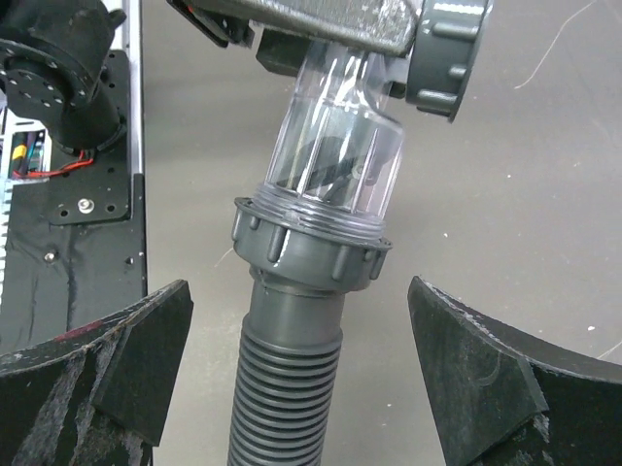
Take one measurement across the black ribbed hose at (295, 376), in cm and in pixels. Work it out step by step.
Physical size ≈ 4.1 cm
Edge pixels: (238, 368), (333, 382)
Apparent size = √((333 - 238)² + (382 - 368)²) = 96 px
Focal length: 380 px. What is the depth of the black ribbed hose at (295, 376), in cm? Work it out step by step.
Distance from the camera = focal length × physical size / apparent size = 380 × 4.1 / 96 = 16.2 cm
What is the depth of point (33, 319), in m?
0.314
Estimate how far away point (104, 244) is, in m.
0.341
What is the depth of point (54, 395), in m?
0.066
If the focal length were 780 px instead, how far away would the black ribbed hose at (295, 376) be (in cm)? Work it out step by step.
Distance from the camera = focal length × physical size / apparent size = 780 × 4.1 / 96 = 33.3 cm
